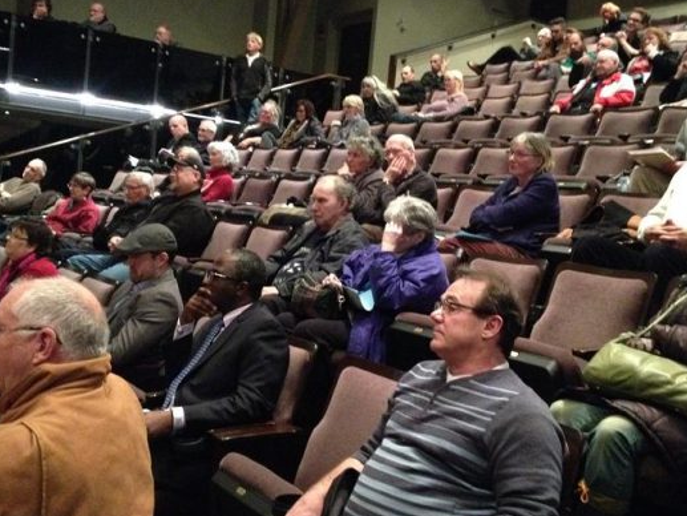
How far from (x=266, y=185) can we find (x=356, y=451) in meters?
3.78

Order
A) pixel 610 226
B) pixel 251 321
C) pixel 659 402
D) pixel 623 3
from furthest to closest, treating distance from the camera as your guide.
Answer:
pixel 623 3 → pixel 610 226 → pixel 251 321 → pixel 659 402

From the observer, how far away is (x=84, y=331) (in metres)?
1.30

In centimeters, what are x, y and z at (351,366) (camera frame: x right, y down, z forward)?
(2, 25, 184)

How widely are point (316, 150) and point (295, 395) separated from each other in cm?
415

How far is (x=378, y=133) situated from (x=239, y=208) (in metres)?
2.27

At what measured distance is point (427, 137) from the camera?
20.4 feet

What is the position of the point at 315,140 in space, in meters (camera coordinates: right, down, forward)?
(-0.23, -0.97, 6.70)

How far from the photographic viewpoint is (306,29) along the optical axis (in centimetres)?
1248

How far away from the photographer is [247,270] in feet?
7.45

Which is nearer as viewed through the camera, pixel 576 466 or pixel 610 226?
pixel 576 466

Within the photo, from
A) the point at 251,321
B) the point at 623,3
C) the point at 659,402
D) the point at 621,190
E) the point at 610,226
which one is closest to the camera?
the point at 659,402

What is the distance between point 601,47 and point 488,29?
5.52 m

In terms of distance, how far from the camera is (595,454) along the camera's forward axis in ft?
5.51

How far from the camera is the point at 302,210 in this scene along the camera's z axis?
393cm

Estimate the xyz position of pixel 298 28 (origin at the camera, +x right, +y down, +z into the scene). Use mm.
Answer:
(-642, -3288, 11709)

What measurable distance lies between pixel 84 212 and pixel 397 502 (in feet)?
15.0

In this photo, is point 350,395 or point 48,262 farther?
point 48,262

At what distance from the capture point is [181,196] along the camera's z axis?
421 centimetres

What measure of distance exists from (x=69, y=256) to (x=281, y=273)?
2.17m

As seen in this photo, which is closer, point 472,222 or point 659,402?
point 659,402

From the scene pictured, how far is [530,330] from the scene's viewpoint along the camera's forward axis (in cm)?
258

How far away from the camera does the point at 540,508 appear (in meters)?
1.24
